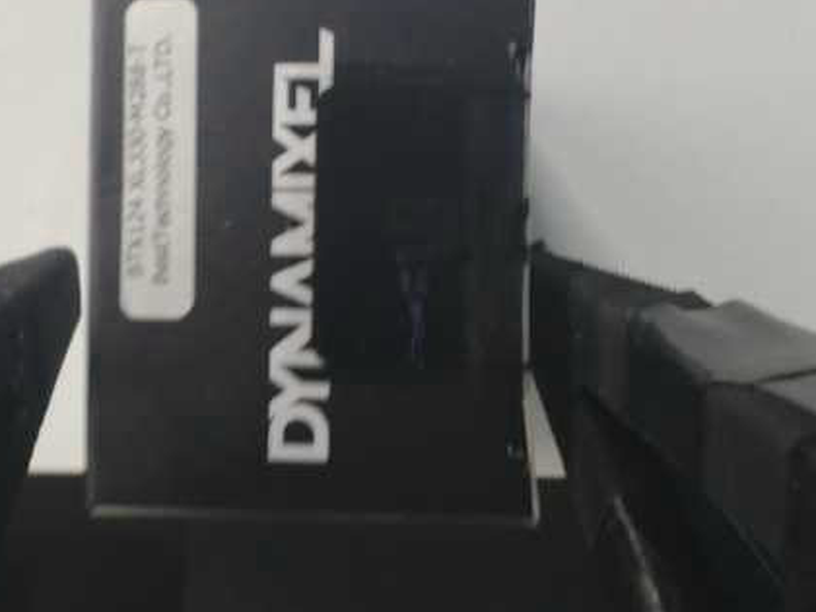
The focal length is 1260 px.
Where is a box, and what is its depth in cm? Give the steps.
Pixel: (210, 346)
Edge pixels: (92, 250), (527, 250)
Span in pixels = 527 − 92 = 435 px
True span ≈ 4.8 cm
Depth = focal length × true span ÷ span in pixels = 1260 × 4.8 ÷ 435 = 13.9 cm
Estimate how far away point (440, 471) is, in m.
0.13
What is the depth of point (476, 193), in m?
0.13
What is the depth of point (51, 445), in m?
0.19
